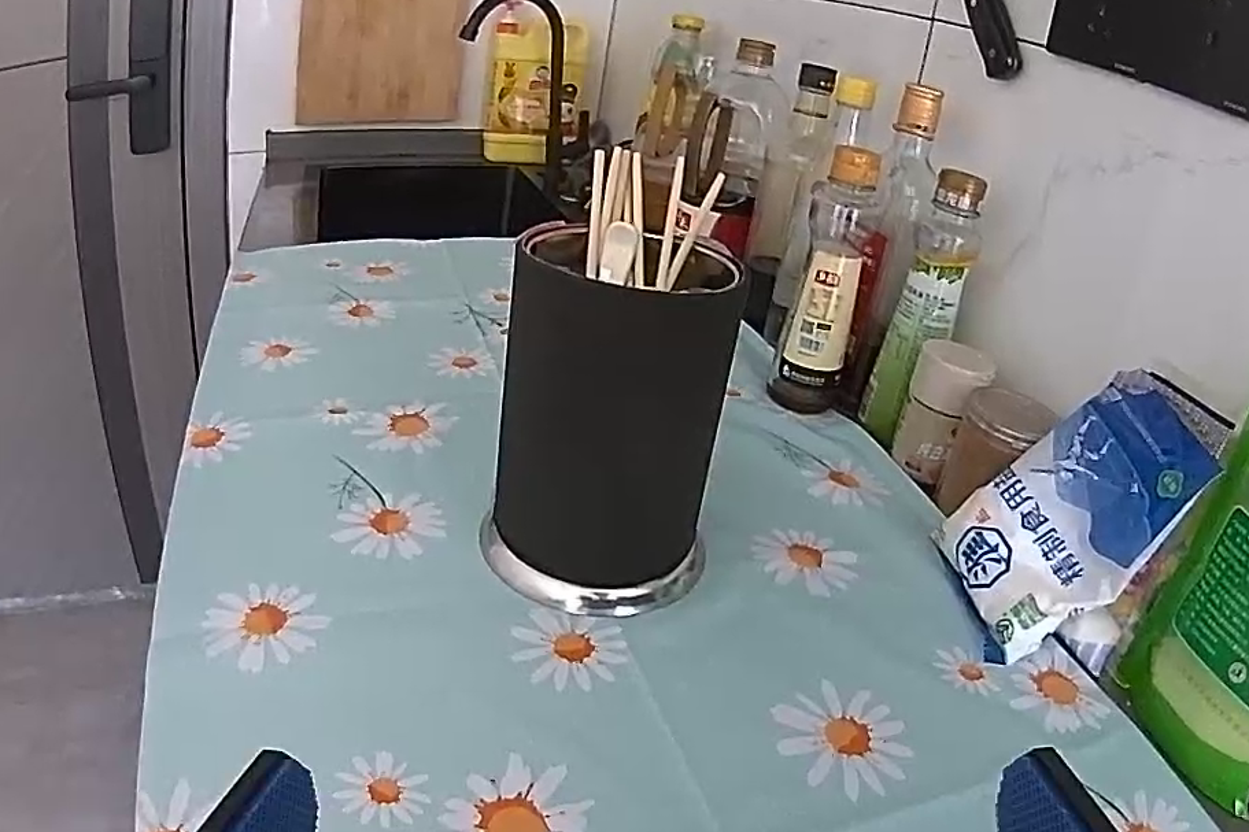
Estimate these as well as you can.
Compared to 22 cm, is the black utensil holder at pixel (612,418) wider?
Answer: Nope
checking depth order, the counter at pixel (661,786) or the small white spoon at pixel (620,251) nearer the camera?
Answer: counter
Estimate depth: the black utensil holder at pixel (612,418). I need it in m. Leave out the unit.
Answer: 0.358
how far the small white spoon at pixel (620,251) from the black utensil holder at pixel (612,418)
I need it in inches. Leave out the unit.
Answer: 3.8
